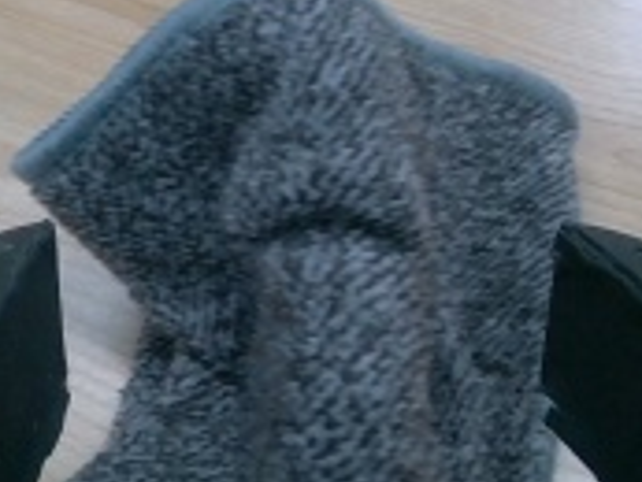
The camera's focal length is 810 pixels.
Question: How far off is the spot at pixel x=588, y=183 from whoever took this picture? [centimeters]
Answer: 19.0 cm

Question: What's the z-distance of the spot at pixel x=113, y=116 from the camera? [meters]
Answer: 0.117 m

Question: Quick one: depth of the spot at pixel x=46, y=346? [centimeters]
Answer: 8.9 cm

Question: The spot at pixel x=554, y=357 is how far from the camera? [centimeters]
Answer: 9.9 cm

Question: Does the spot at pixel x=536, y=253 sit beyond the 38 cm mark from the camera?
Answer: no

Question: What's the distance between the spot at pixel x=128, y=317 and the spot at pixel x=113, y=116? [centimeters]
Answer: 6.7 cm

